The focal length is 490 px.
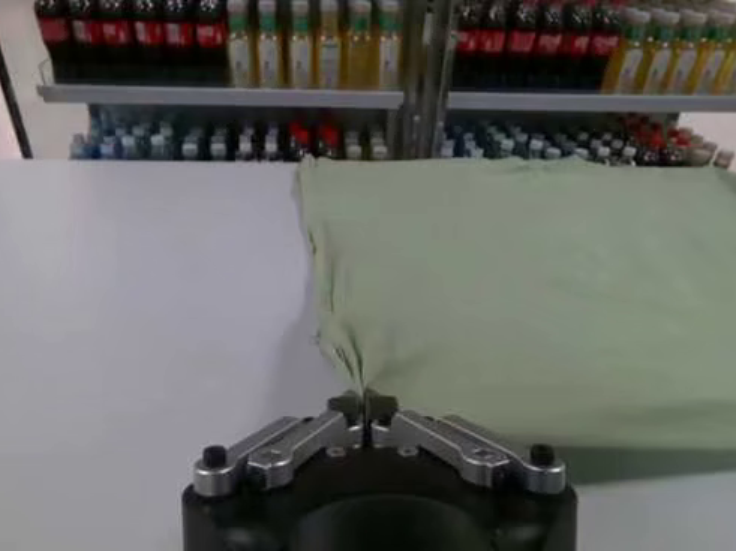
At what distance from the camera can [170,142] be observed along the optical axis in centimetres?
125.4

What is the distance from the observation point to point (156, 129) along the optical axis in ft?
4.33

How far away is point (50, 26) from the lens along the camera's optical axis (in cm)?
106.6

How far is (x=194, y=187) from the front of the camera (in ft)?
1.69

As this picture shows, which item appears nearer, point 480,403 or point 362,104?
point 480,403

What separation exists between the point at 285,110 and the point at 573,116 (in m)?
0.89

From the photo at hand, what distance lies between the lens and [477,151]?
135.7cm

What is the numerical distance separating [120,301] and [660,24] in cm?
142.4

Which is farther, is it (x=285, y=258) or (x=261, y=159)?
(x=261, y=159)

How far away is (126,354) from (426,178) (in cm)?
37.6

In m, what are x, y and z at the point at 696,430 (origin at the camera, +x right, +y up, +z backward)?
(0.187, -0.088, -0.292)

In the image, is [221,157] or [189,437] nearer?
[189,437]

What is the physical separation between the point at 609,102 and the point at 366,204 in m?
1.08

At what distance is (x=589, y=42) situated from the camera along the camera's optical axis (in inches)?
49.31

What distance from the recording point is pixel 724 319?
1.287 feet

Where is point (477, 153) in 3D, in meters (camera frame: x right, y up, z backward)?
(0.293, 0.330, -1.357)

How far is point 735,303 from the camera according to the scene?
0.41 m

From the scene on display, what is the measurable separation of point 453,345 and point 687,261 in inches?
10.37

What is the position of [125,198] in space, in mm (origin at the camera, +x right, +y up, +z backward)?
(-247, 78, -483)

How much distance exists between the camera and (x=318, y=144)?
4.282 feet

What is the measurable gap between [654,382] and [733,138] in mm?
2234

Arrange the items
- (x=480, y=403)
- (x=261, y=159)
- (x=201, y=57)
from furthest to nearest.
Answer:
(x=261, y=159)
(x=201, y=57)
(x=480, y=403)

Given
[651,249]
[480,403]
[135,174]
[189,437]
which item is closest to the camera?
[189,437]
